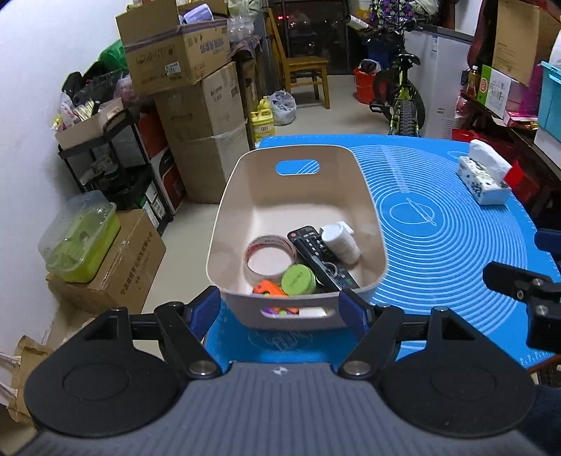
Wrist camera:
Question: Judging by depth only, is the spot at (264, 207) nearer to the viewer than the spot at (296, 334)? Answer in JSON.
Answer: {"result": false}

Question: Which is closer: the spot at (381, 329), the spot at (485, 262)? Answer in JSON.
Answer: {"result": "spot at (381, 329)"}

Question: How far off is the spot at (300, 163) from whoever took this picture, in centimeters? No need to be exact. Answer in JSON.
Answer: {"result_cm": 62}

Question: how far away is the spot at (485, 262) from the spot at (339, 59)
Report lengths in centimeters. No need to be exact. Answer in JSON.
Answer: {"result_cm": 317}

Question: Tell me the distance from the camera to the spot at (279, 125). Report lengths in centimeters. No need to be exact. Answer in JSON.
Answer: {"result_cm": 181}

Question: depth from camera for the spot at (339, 59)
Report lengths in centimeters. No need to be exact. Answer in JSON.
Answer: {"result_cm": 266}

